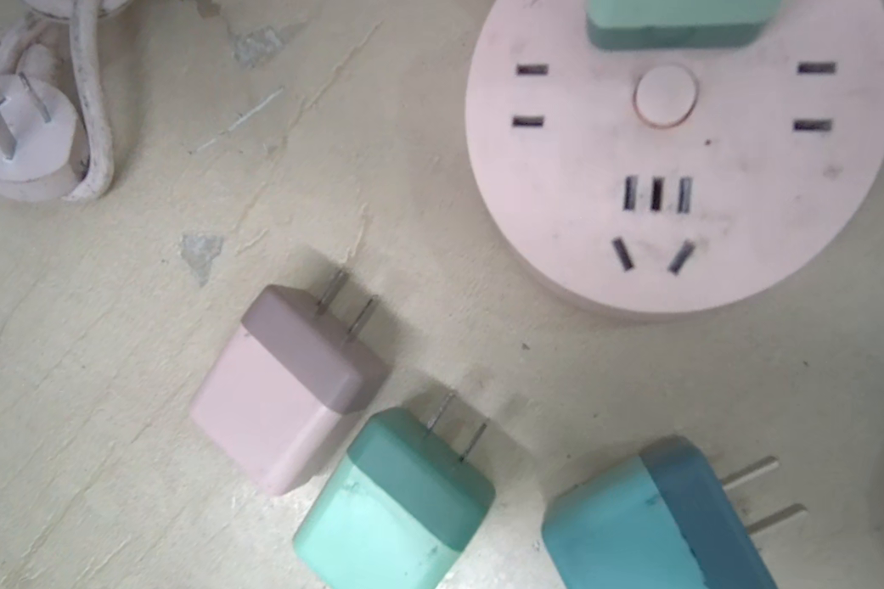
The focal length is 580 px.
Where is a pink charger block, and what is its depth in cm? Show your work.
Position in the image: (294, 378)
Edge pixels: (234, 336), (355, 419)
Size in pixels = √((355 − 234)² + (419 − 336)²) = 147 px
True size ≈ 4.2 cm
Depth = focal length × true size ÷ size in pixels = 580 × 4.2 ÷ 147 = 16.6 cm
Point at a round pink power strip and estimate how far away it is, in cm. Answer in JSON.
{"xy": [673, 173], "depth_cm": 14.0}
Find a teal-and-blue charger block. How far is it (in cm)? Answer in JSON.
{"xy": [650, 547], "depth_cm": 14.1}
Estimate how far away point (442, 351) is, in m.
0.181
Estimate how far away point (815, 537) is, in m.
0.157
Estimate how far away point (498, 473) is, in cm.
17.6
